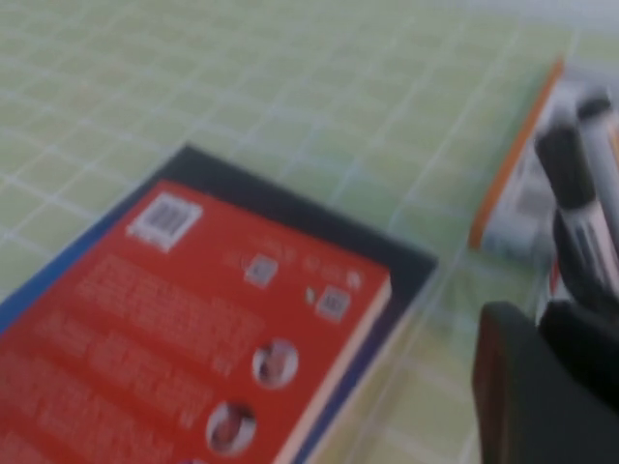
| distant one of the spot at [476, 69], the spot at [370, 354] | spot at [476, 69] |
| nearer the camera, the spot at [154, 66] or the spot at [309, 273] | spot at [309, 273] |
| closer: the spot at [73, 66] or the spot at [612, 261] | spot at [612, 261] |
